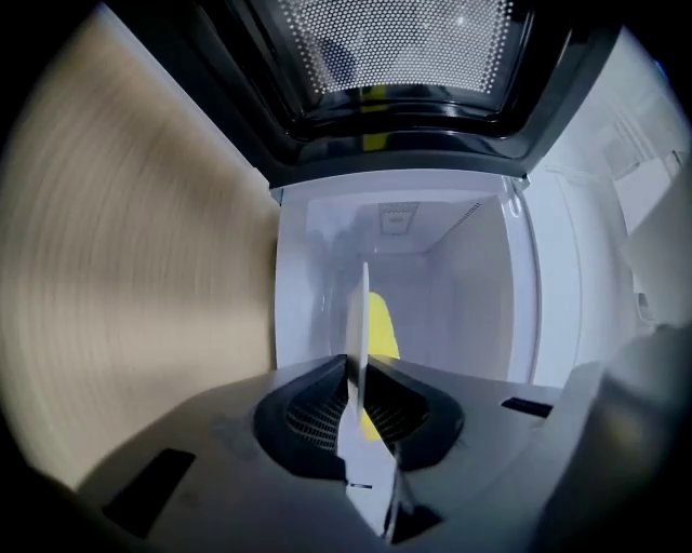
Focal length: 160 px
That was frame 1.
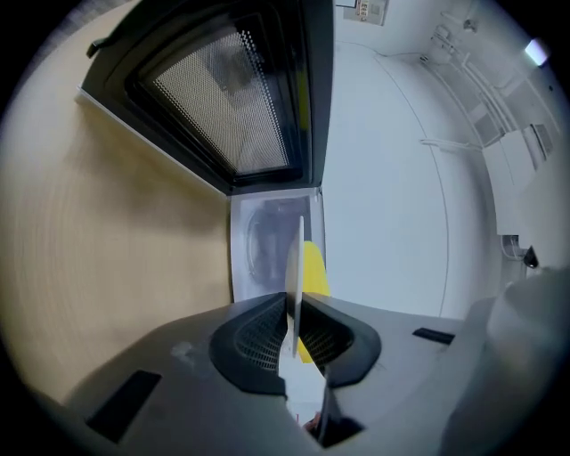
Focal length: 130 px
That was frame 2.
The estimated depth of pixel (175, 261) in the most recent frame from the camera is 17 centimetres.
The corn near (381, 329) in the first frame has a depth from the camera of 13 centimetres.
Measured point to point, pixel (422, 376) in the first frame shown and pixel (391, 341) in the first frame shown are 6 centimetres apart.
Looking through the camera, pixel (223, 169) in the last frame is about 22 centimetres away.
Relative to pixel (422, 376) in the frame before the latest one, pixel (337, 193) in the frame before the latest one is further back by 6 centimetres.
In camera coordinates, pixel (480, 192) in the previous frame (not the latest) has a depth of 10 centimetres.
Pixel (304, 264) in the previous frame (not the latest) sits 13 centimetres from the camera.
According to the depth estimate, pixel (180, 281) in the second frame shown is 18 centimetres from the camera.
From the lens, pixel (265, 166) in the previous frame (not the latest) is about 11 centimetres away.
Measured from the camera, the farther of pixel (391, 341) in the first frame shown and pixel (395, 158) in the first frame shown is pixel (391, 341) in the first frame shown.
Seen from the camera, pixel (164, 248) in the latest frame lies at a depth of 15 centimetres.
